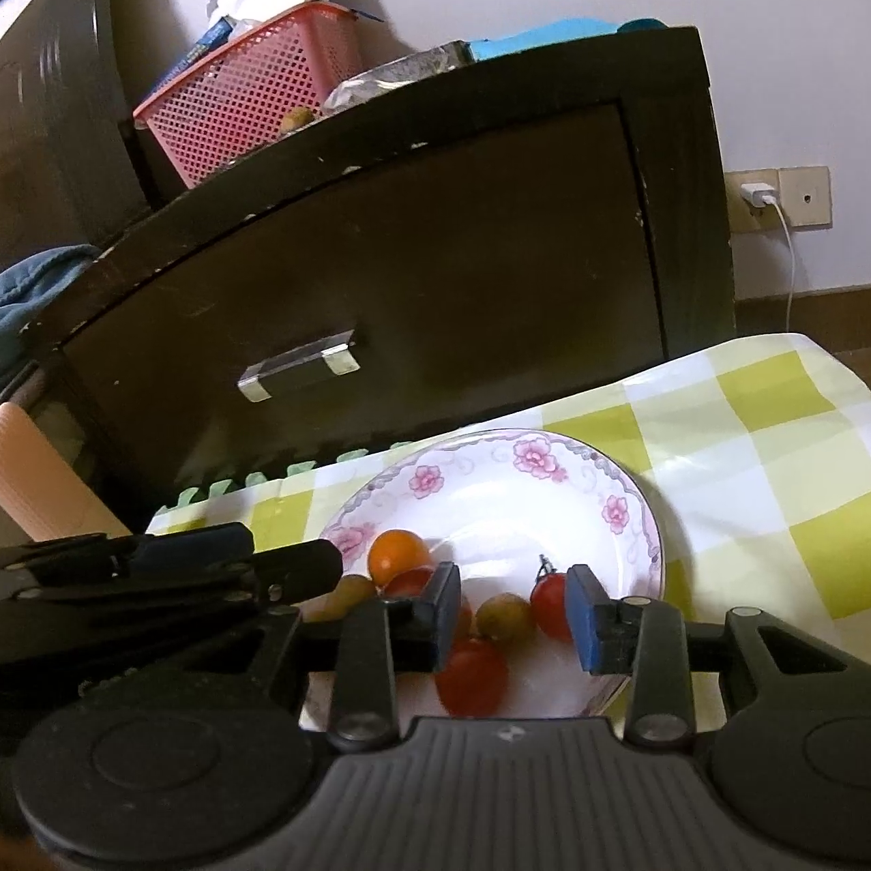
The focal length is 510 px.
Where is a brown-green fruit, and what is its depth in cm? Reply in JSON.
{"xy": [505, 617], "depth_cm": 20.6}
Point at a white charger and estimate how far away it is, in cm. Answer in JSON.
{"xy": [759, 193], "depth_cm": 53.2}
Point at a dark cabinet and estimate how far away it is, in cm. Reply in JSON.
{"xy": [438, 271], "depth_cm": 27.3}
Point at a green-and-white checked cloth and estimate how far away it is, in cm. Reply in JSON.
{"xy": [834, 496], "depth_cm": 21.3}
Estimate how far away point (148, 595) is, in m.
0.097
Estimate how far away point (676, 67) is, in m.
0.185
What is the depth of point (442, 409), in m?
0.339
